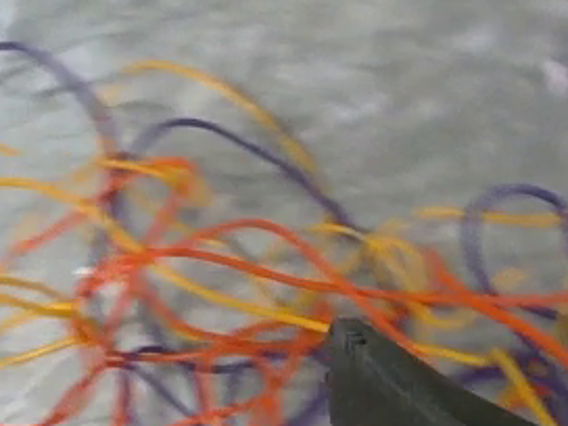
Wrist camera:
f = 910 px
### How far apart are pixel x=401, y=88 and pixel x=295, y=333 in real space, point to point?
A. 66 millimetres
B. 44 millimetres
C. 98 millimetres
A

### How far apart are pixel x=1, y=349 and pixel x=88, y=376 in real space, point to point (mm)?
30 millimetres

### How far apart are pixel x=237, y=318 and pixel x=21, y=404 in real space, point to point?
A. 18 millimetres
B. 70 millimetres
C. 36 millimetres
B

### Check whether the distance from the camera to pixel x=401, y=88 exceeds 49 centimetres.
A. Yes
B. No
B

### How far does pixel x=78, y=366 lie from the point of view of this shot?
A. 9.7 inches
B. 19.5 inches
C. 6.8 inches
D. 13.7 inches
A

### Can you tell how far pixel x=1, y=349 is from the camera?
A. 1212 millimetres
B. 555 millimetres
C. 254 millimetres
C

